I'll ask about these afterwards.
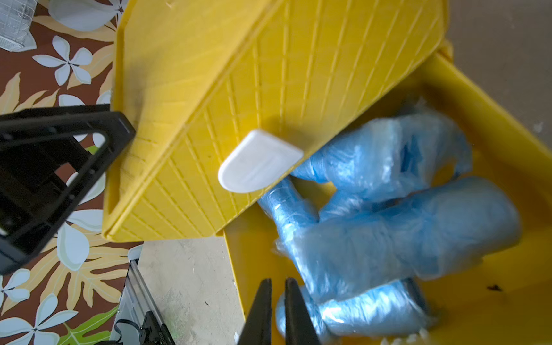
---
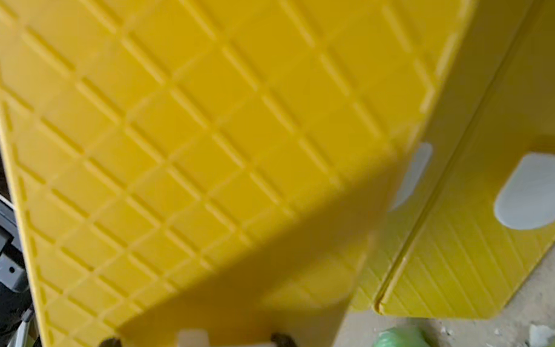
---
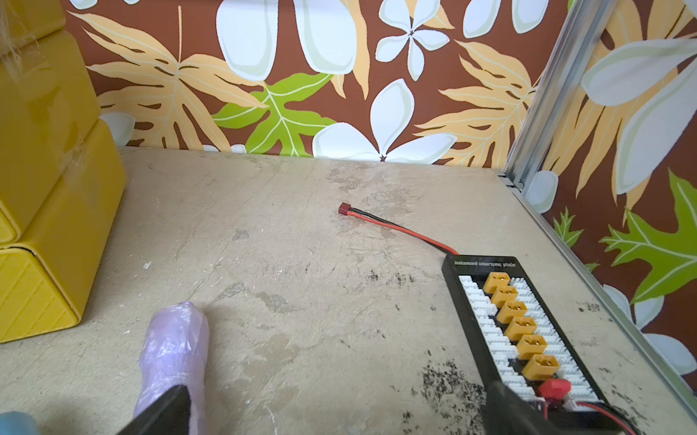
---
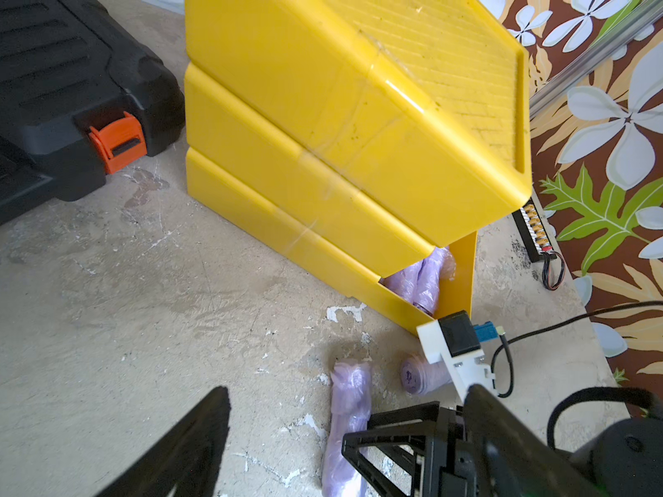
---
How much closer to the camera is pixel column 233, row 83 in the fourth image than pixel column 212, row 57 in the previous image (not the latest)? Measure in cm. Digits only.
24.7

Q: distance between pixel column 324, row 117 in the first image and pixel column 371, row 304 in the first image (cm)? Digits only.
10.6

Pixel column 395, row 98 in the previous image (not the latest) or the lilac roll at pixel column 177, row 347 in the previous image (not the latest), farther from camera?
pixel column 395, row 98 in the previous image (not the latest)

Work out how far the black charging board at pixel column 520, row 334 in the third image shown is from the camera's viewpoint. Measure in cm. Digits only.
22.0

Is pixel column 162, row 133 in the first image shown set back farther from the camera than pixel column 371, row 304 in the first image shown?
No

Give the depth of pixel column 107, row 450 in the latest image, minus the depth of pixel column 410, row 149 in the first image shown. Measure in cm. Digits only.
10.9

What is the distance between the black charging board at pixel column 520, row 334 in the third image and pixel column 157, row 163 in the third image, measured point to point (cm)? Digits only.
45.6

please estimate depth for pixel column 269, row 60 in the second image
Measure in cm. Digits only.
6.3

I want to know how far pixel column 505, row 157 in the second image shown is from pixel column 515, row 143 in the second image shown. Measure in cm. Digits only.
0.7

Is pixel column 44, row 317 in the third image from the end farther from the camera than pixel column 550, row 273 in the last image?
No

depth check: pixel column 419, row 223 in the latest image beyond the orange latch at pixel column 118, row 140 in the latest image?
No

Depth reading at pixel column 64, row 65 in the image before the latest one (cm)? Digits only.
24.5

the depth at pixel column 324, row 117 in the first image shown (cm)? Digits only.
10.0

